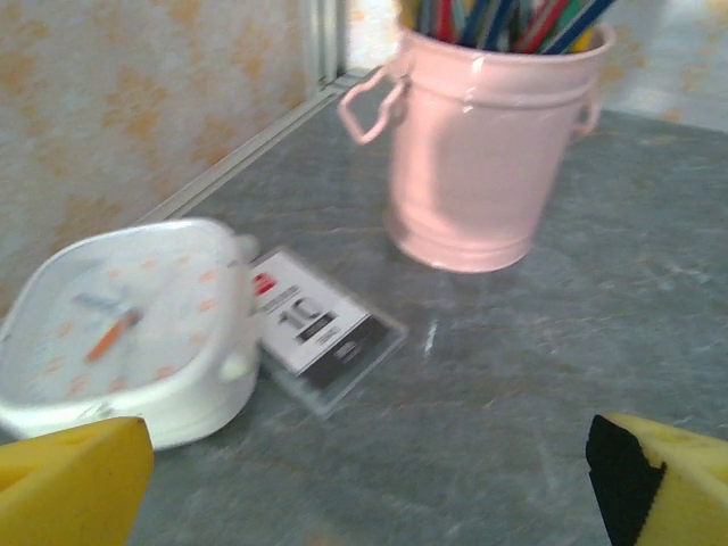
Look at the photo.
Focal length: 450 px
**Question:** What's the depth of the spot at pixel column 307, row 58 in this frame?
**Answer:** About 19.3 inches

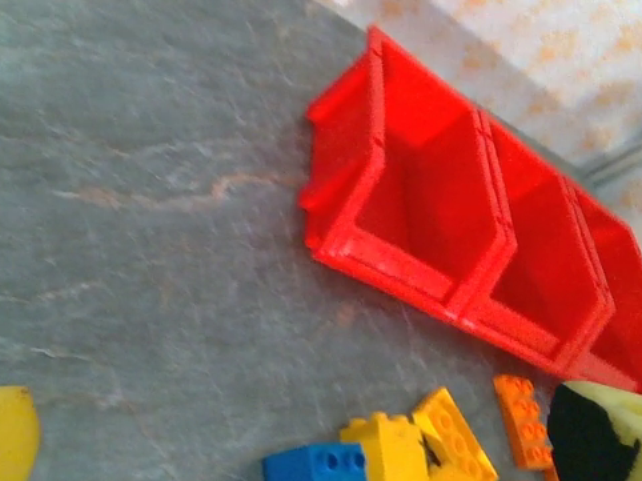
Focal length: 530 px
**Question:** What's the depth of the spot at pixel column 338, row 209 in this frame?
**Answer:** About 12.0 inches

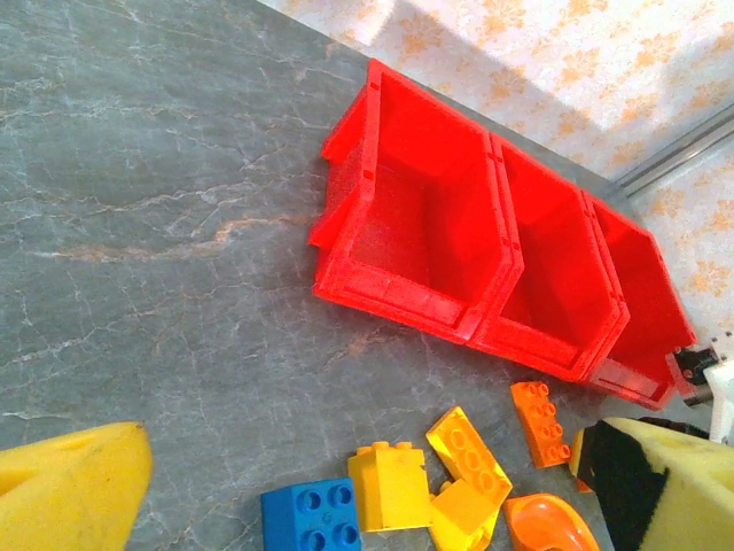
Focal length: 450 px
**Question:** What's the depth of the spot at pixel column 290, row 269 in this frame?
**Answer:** About 11.9 inches

